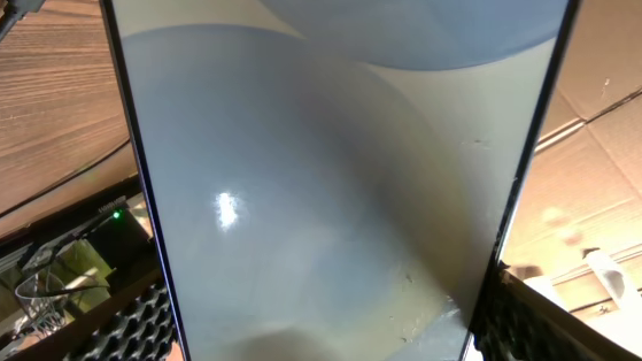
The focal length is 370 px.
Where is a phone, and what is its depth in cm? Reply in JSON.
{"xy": [338, 71], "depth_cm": 6.4}
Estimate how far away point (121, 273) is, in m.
0.454
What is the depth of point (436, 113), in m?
0.066
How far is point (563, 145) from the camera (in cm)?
79.0
